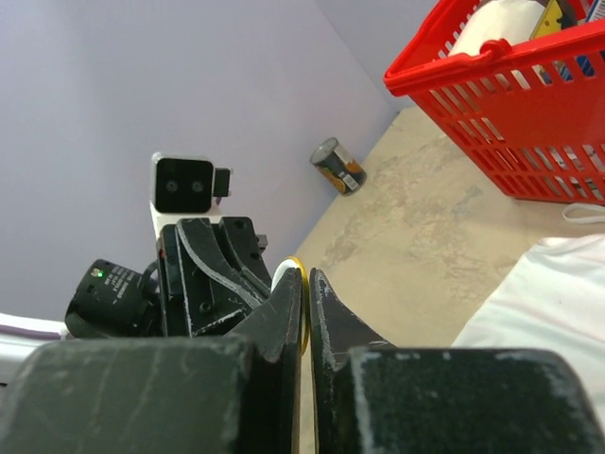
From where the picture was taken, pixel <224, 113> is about 29.3 inches away.
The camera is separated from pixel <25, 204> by 24.1 inches.
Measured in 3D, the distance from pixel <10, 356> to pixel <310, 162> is 23.8 inches.
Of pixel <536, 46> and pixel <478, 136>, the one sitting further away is pixel <478, 136>.
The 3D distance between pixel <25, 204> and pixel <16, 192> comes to 0.9 inches.
